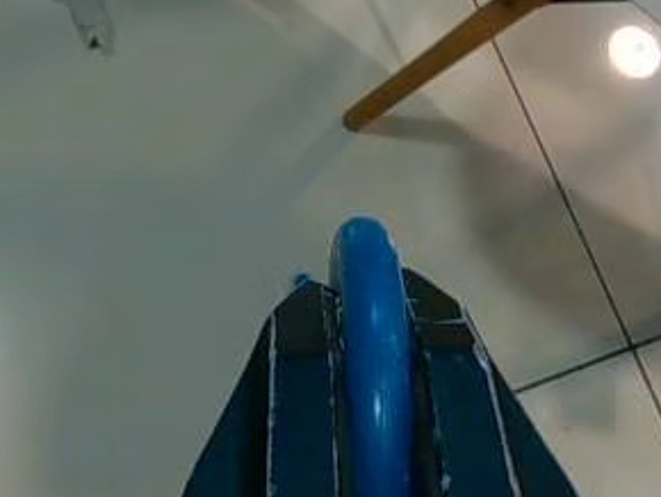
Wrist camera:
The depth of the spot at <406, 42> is 89 cm.
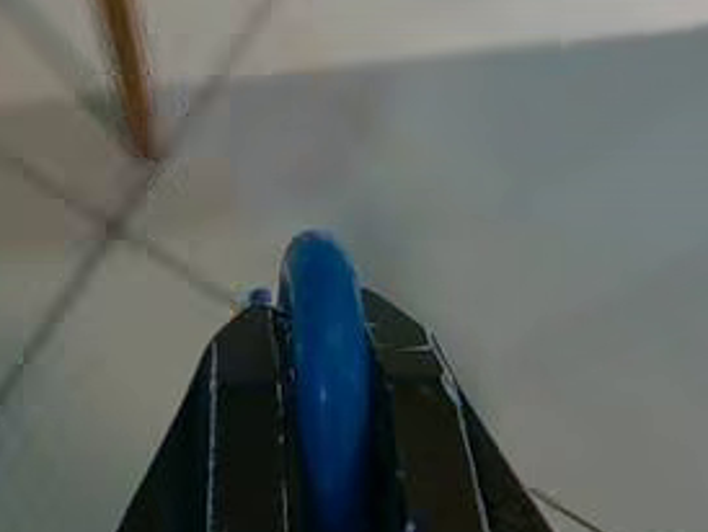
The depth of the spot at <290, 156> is 85 cm.
